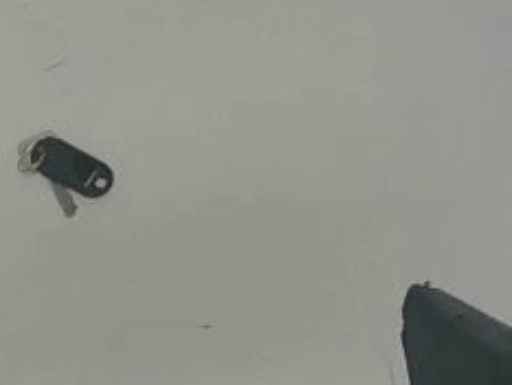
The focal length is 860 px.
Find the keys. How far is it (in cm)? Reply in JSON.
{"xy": [73, 170], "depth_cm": 46.1}
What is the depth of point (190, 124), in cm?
47.5
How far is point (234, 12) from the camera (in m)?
0.502
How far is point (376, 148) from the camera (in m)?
0.465
